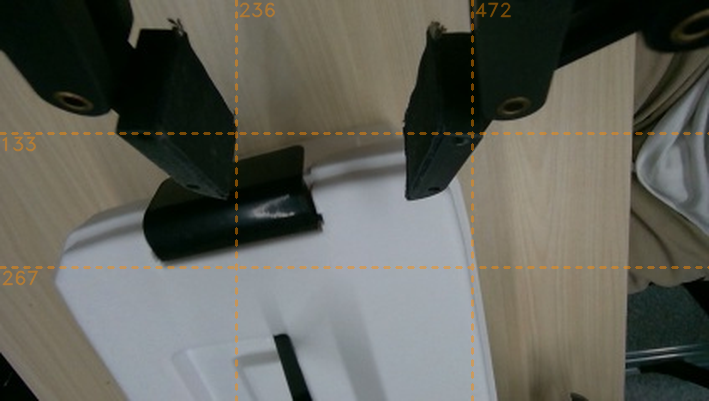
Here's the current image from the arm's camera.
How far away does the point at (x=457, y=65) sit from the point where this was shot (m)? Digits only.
0.073
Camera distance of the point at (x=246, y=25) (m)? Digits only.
0.245
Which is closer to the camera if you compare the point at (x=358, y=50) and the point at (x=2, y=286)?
point at (x=358, y=50)
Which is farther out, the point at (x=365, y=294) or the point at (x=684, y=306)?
point at (x=684, y=306)
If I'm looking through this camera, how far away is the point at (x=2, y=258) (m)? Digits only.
0.322
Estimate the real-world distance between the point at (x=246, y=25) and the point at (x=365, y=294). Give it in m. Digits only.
0.198
